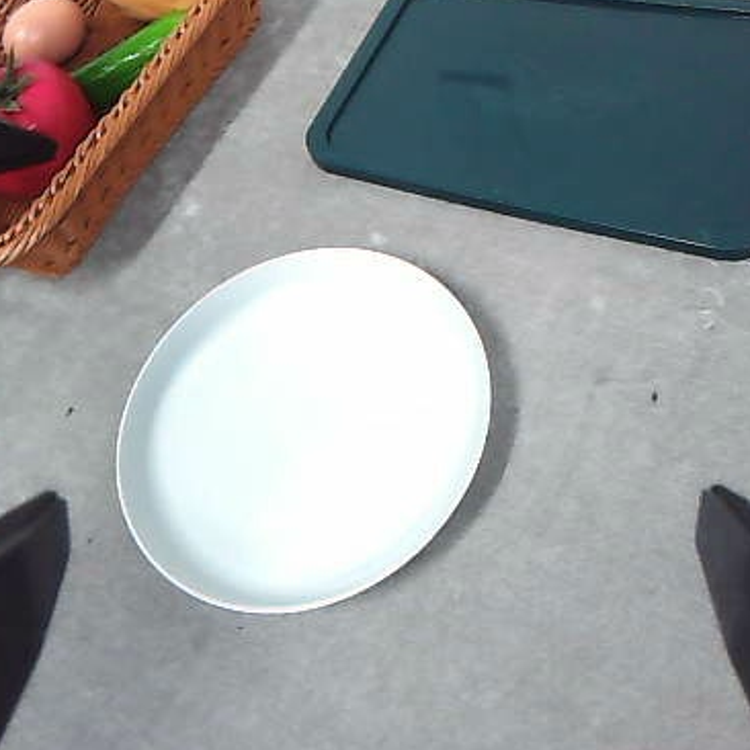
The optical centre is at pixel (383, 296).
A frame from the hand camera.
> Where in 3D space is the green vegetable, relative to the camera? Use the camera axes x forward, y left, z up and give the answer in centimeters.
(58.0, 17.4, 13.6)
